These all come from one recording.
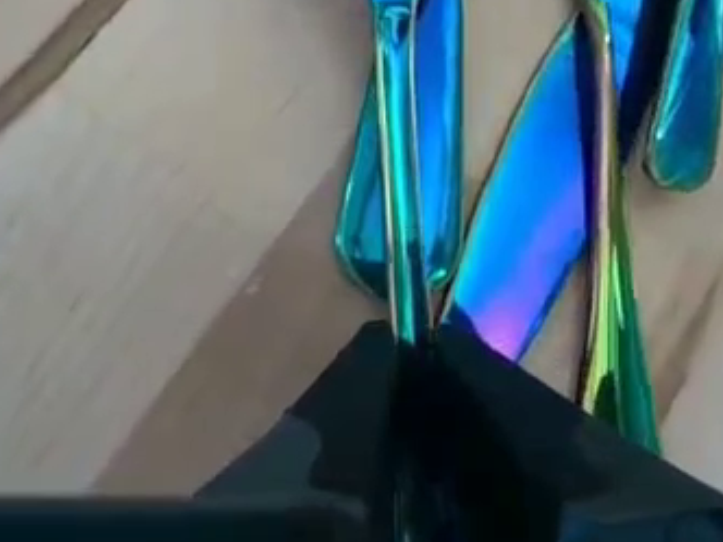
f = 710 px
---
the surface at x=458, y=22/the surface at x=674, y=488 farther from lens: the surface at x=458, y=22
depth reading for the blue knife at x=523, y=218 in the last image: 0.111 m
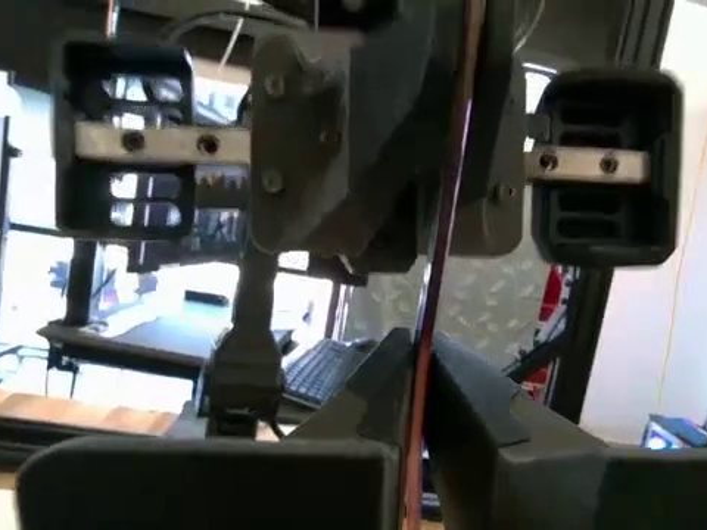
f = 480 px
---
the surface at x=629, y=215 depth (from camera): 0.155 m
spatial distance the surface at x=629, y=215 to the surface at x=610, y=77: 0.045 m
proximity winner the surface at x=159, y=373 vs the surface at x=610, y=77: the surface at x=610, y=77
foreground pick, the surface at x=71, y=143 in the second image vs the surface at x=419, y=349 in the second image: the surface at x=419, y=349 in the second image
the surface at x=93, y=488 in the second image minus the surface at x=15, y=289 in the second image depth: -2.838 m
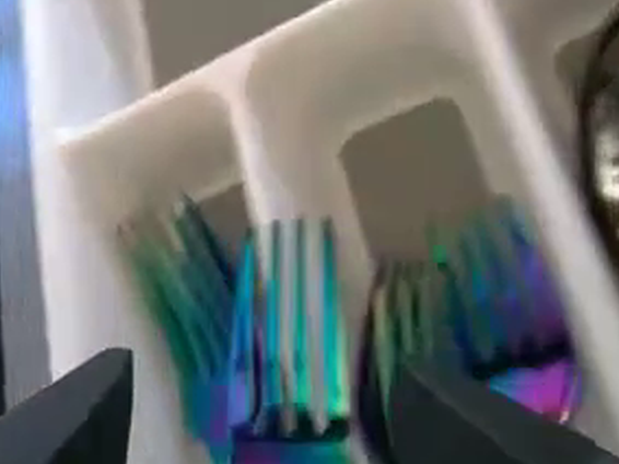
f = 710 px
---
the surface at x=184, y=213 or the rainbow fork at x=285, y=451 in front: the rainbow fork at x=285, y=451
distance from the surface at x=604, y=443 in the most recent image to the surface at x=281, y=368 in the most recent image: 0.067 m
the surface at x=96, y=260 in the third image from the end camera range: 0.112 m
